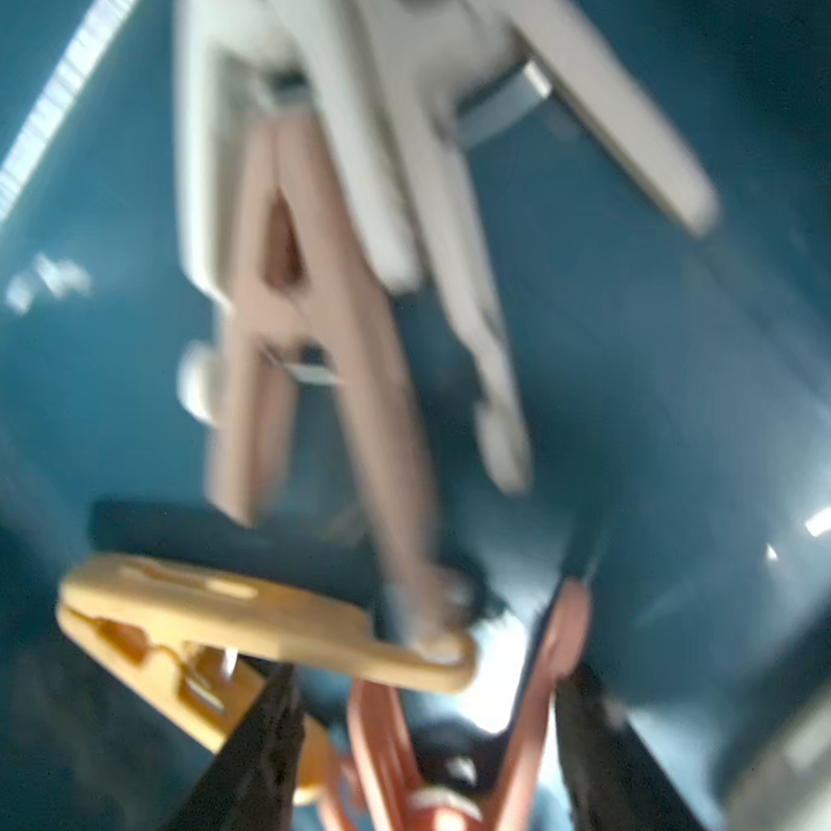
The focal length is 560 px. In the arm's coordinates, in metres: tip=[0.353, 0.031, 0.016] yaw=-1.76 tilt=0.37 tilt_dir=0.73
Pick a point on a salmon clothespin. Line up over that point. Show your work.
Salmon clothespin: pixel (422, 814)
Where the gripper would land: (420, 693)
Offset right in the image ≈ 0.002 m
Offset up in the image ≈ -0.018 m
Image right, in the arm's axes = (cos(yaw), sin(yaw)) = (cos(-1.76), sin(-1.76)) = (-0.188, -0.982)
Image up, in the arm's axes = (-sin(yaw), cos(yaw)) = (0.982, -0.188)
Move = offset right × image right + offset up × image up = 0.002 × (-0.188, -0.982) + (-0.018) × (0.982, -0.188) = (-0.018, 0.001) m
Goal = tip + move = (0.353, 0.031) + (-0.018, 0.001) = (0.335, 0.032) m
Distance to move = √((-0.018)² + 0.001²) = 0.018 m
Lined up already (within 0.02 m)? 0.018 < 0.02, so yes
